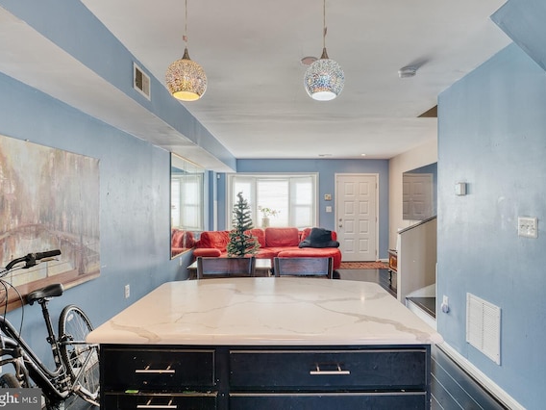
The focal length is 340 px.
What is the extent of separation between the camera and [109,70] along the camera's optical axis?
6.68 ft

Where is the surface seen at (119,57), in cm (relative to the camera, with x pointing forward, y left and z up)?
(219, 97, 94)

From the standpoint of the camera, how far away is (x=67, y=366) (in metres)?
2.14

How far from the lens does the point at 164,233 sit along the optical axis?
14.7 feet

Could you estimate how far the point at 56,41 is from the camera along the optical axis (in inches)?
61.4

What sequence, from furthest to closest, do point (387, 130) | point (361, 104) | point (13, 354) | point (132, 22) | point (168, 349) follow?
point (387, 130), point (361, 104), point (132, 22), point (13, 354), point (168, 349)

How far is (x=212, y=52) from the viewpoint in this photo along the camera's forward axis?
2357 millimetres

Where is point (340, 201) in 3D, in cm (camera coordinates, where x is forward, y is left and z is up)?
(800, -161, 8)

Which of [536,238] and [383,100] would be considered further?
[383,100]

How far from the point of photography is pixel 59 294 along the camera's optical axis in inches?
81.1

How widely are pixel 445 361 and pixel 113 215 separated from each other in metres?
3.17

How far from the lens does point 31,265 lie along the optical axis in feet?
5.67

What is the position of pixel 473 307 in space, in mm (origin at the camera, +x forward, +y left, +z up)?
(2519, -1518, -775)

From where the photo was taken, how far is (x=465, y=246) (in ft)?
8.75

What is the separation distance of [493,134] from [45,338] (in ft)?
10.9

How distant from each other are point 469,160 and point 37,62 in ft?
9.48

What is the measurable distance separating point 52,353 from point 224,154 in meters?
4.47

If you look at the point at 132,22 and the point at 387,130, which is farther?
the point at 387,130

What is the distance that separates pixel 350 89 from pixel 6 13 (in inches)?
97.8

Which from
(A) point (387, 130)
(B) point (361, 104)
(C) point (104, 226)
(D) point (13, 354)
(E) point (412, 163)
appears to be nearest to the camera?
(D) point (13, 354)

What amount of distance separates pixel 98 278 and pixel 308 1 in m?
2.62

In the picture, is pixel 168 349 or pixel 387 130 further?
pixel 387 130

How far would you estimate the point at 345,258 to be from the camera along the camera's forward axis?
7.94m
